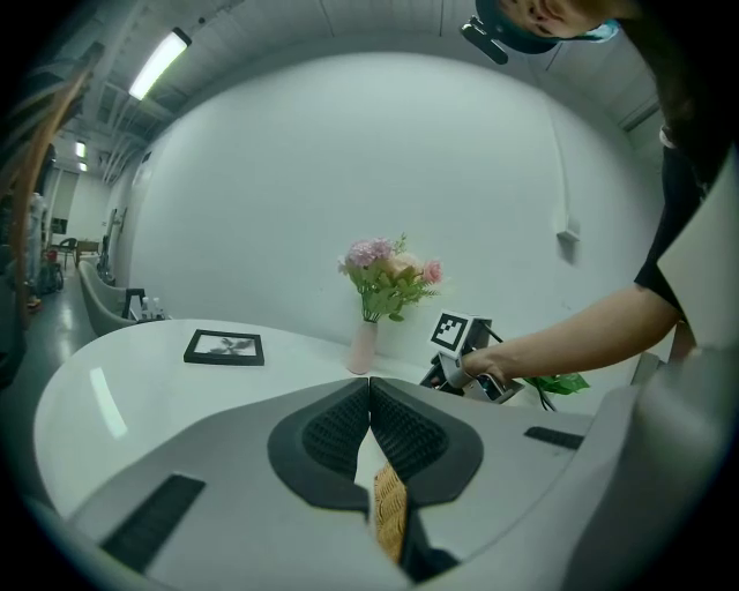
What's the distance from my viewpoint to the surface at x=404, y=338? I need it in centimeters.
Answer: 51.5 centimeters.
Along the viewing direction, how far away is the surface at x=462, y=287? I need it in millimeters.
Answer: 481 millimeters.
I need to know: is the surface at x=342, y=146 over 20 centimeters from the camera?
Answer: Yes.
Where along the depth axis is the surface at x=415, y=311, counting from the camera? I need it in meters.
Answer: 0.505 meters.
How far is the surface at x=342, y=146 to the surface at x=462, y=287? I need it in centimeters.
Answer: 62.5 centimeters.
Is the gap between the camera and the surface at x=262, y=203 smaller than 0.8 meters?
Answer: Yes.
